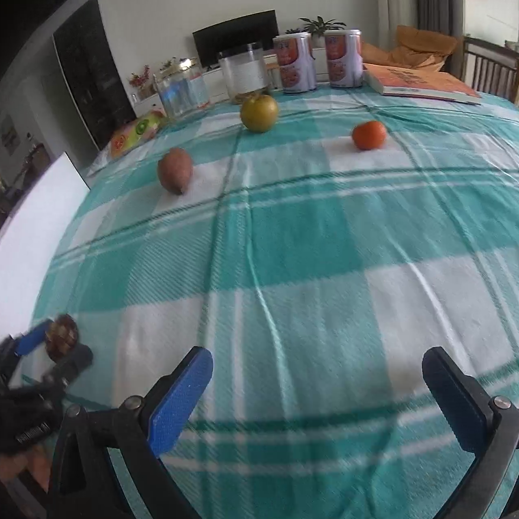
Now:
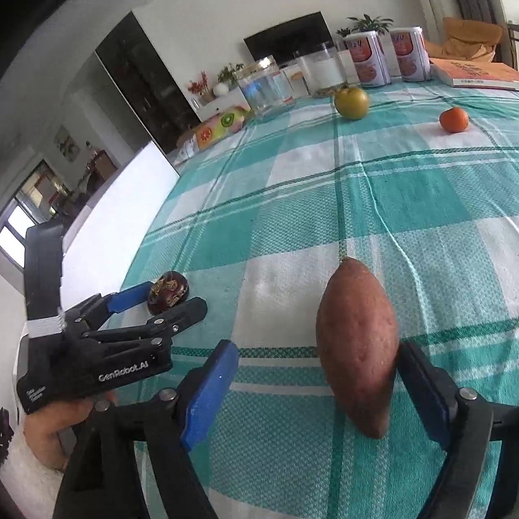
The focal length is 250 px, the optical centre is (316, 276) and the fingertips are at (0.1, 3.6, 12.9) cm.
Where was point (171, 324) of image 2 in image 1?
[61, 377]
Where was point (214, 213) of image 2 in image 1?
[105, 243]
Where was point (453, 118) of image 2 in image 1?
[367, 133]
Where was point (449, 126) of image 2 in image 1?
[361, 142]
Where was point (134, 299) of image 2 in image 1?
[36, 341]
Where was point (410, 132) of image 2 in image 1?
[314, 150]
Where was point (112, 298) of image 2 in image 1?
[19, 341]
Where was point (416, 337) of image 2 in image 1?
[272, 420]
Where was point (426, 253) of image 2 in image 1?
[295, 316]
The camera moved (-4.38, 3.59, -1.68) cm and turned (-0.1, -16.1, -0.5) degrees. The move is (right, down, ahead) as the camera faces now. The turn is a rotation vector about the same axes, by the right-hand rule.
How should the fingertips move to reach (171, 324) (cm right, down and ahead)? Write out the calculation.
Same point in image 1: (61, 377)
Lens distortion: too large to triangulate
Depth by eye ≈ 14.6 cm
Right of the camera ≈ -9.8 cm
Down from the camera ≈ 3.2 cm
From the fingertips = (right, down, depth) − fingertips = (-9.8, 3.2, 14.6) − (0.1, 3.6, 12.9) = (-9.9, -0.4, 1.7) cm
Between the fingers? no
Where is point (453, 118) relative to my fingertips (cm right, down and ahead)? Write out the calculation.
Same point in image 1: (367, 133)
Lens distortion: too large to triangulate
Depth by eye ≈ 19.6 cm
Right of the camera ≈ 14.5 cm
Down from the camera ≈ -16.8 cm
From the fingertips = (right, down, depth) − fingertips = (14.5, -16.8, 19.6) − (0.1, 3.6, 12.9) = (14.4, -20.4, 6.7) cm
Between the fingers? no
